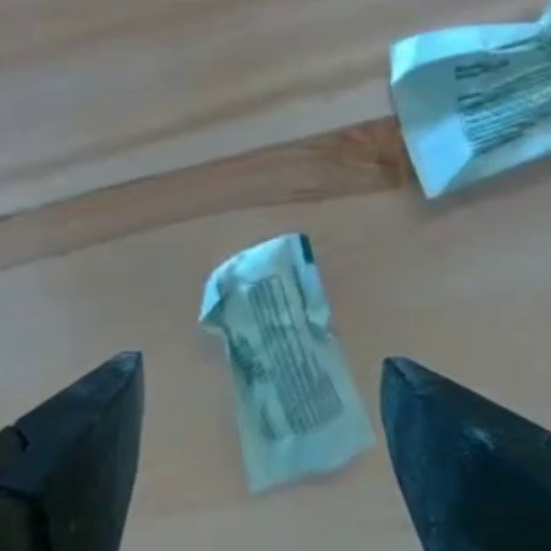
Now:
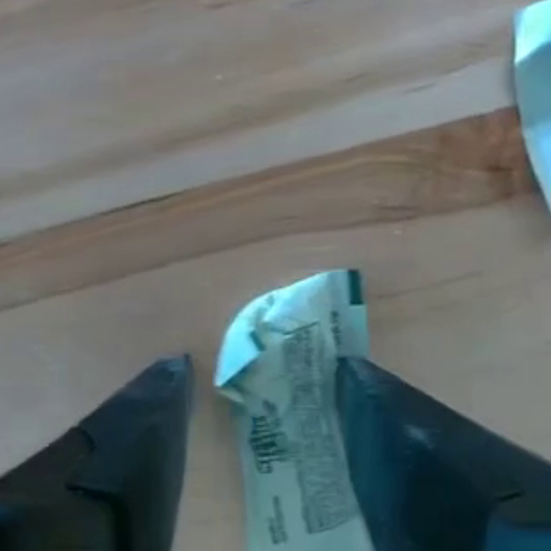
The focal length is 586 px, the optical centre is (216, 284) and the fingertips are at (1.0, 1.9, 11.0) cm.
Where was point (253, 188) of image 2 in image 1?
[208, 173]
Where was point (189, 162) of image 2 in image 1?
[161, 153]
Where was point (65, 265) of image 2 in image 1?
[71, 229]
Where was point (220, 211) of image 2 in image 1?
[184, 190]
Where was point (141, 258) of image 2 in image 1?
[126, 224]
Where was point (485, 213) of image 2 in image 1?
[379, 194]
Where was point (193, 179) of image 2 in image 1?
[163, 166]
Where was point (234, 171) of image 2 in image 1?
[194, 161]
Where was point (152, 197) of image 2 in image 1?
[133, 179]
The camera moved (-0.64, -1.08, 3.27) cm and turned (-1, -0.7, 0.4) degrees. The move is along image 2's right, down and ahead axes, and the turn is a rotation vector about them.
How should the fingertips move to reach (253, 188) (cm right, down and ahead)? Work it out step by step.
In image 1: (208, 173)
Lens distortion: small
With the camera's turn undone = (208, 173) rotated by (1, 0.7, -0.4) degrees = (214, 162)
Shift in x = 214 - 253 = -39 px
Pixels from centre = 214 - 216 = -2 px
Depth = (focal length * move right - pixels from centre * move ahead) / shift = (586 * (-0.64) - (-2) * 3.27) / (-39) = (-375.04 - (-6.54)) / (-39) = -368.5 / (-39) = 9.4 cm
Right of the camera = (x - centre x) * depth / focal length = (253 - 216) * 9.4 / 586 = 0.6 cm
Down from the camera = (y - centre y) * depth / focal length = (188 - 284) * 9.4 / 586 = -1.5 cm
Offset = (right, down, depth) - fingertips = (0.6, -1.5, 9.4) - (1.0, 1.9, 11.0) = (-0.4, -3.4, -1.6) cm
Between the fingers? no
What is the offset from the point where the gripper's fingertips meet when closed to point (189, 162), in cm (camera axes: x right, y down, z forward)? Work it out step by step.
In image 1: (161, 153)
Lens distortion: small
With the camera's turn undone = (161, 153) rotated by (1, 0.7, -0.4) degrees = (167, 143)
Shift in x = 167 - 189 = -22 px
Pixels from centre = 167 - 216 = -49 px
Depth = (focal length * move right - pixels from centre * move ahead) / shift = (586 * (-0.64) - (-49) * 3.27) / (-22) = (-375.04 - (-160.23)) / (-22) = -214.81 / (-22) = 9.8 cm
Right of the camera = (x - centre x) * depth / focal length = (189 - 216) * 9.8 / 586 = -0.5 cm
Down from the camera = (y - centre y) * depth / focal length = (162 - 284) * 9.8 / 586 = -2.0 cm
Offset = (right, down, depth) - fingertips = (-0.5, -2.0, 9.8) - (1.0, 1.9, 11.0) = (-1.5, -3.9, -1.2) cm
Between the fingers? no
